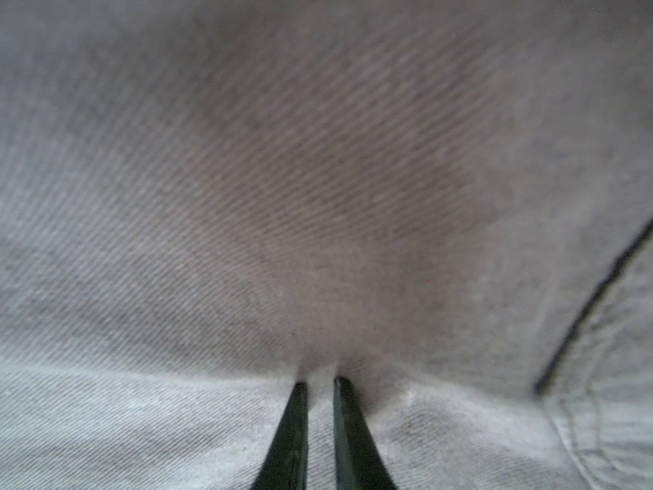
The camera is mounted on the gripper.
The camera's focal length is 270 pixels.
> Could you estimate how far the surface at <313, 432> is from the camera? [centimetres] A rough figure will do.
10
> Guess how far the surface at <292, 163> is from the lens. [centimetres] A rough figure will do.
6
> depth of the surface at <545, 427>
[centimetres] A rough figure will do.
9
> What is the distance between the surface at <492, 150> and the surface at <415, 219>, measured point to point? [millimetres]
22
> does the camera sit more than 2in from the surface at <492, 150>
yep
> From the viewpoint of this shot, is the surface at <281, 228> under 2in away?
nope
